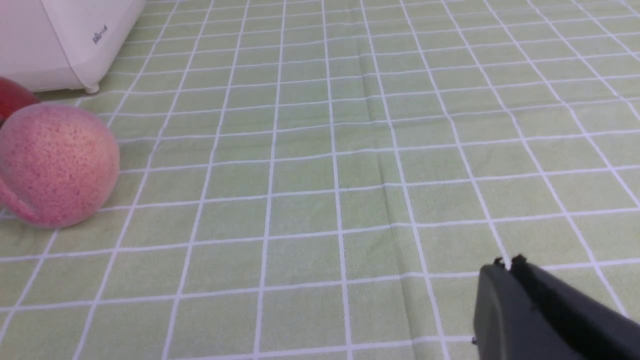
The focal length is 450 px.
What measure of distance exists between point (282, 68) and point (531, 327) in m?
0.404

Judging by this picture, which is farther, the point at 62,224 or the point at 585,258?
the point at 62,224

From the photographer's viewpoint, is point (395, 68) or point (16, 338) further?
point (395, 68)

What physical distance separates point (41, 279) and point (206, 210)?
10.7cm

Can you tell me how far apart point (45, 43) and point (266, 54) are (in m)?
0.197

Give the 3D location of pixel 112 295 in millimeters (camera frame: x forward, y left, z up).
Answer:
(268, 127, -63)

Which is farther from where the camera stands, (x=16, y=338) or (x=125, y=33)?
(x=125, y=33)

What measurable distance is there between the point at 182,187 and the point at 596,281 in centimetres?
27.2

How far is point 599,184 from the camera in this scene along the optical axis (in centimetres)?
30.3

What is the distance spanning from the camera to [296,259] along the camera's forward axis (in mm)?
275

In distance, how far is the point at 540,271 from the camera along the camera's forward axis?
4.05 inches

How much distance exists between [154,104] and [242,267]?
0.222 m

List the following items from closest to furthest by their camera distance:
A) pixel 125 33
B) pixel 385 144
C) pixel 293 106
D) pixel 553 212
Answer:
pixel 553 212 < pixel 385 144 < pixel 293 106 < pixel 125 33

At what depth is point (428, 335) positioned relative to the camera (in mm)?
233

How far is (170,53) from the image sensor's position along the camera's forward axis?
49.5 cm

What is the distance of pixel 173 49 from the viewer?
50.0 cm

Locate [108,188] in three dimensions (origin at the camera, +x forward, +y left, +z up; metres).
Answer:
(0.304, 0.148, 0.000)

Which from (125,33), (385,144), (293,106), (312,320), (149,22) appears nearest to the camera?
(312,320)

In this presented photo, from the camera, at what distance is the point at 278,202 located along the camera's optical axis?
314 mm

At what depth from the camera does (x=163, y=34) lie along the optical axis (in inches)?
20.93

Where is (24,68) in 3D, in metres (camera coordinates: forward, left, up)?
(0.392, 0.263, 0.104)

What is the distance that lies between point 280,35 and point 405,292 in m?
0.356

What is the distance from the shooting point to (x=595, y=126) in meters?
0.348
